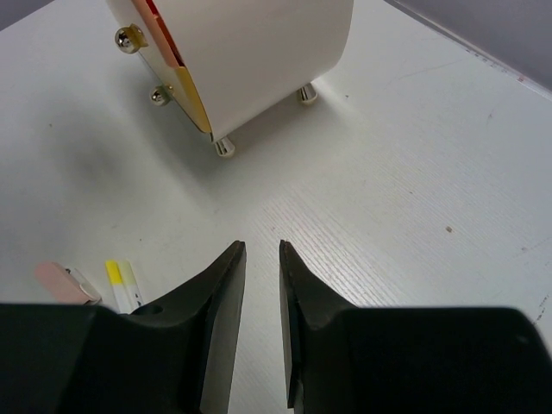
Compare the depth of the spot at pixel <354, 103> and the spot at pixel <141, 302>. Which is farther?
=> spot at pixel <354, 103>
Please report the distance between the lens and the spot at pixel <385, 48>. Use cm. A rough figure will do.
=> 46
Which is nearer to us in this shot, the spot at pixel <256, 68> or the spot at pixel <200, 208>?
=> spot at pixel <256, 68>
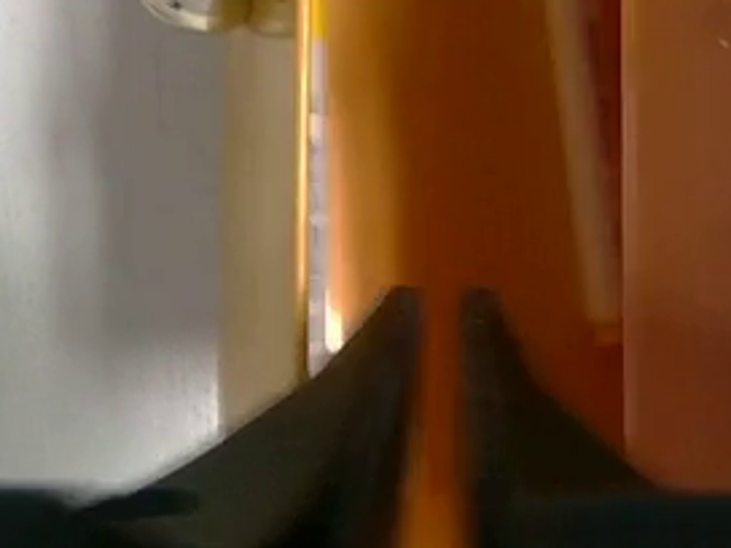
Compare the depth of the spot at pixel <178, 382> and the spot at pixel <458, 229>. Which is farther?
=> spot at pixel <178, 382>
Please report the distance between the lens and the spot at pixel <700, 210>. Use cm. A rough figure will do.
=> 13
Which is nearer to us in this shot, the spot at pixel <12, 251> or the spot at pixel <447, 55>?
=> spot at pixel <447, 55>
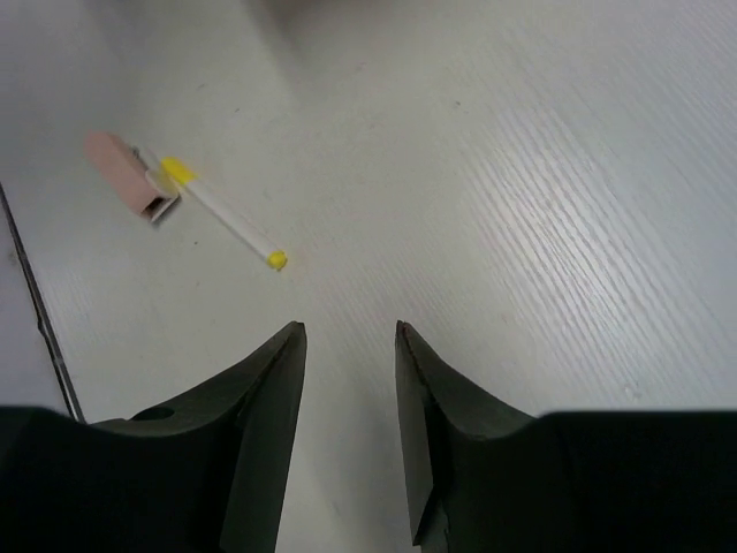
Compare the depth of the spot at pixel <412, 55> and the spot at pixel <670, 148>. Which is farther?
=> spot at pixel <412, 55>
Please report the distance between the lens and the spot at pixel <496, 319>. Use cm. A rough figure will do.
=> 25
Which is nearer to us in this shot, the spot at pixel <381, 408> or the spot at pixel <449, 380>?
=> spot at pixel <449, 380>
